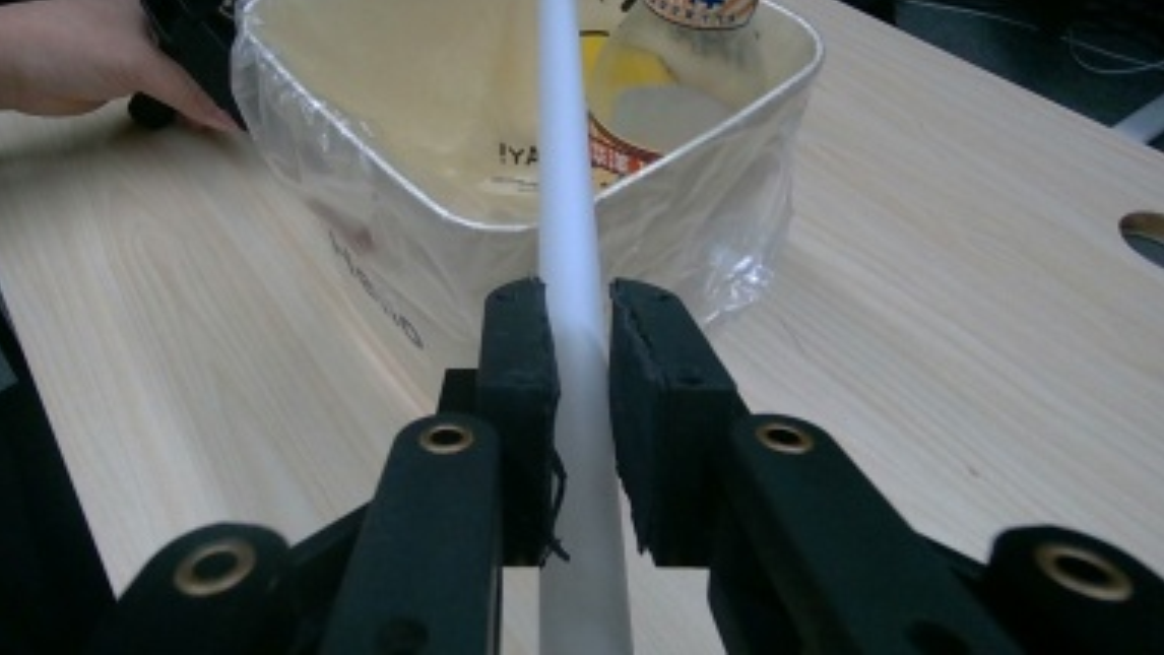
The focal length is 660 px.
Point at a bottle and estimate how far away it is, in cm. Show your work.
Location: (674, 77)
Edge pixels: (598, 56), (760, 56)
Span in pixels = 760 − 598 = 162 px
True span ≈ 5.4 cm
Distance = focal length × true span ÷ span in pixels = 660 × 5.4 ÷ 162 = 22.0 cm
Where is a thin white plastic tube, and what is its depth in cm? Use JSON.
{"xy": [595, 571], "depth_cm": 8.5}
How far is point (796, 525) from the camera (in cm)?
5.7
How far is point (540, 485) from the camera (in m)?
0.078
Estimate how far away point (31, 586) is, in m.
0.308
